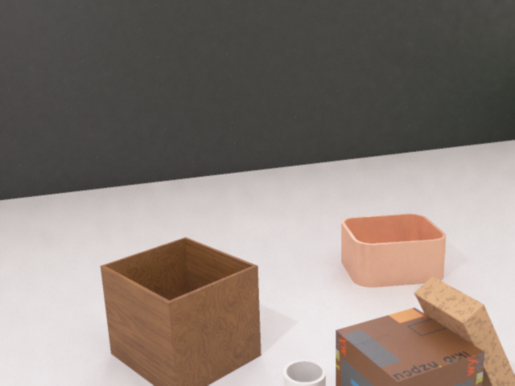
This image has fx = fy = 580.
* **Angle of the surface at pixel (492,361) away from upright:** 0 deg
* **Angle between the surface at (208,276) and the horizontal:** 90 deg
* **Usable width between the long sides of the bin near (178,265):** 9.4 cm
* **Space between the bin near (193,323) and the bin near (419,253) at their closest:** 18.6 cm
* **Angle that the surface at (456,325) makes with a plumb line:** 29 deg
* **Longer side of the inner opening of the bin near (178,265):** 10.5 cm
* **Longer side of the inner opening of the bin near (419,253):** 10.6 cm
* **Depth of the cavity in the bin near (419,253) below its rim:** 5.1 cm
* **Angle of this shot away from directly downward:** 73 deg
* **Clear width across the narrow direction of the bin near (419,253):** 9.3 cm
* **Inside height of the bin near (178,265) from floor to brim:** 9.1 cm
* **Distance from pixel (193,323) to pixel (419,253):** 31.6 cm
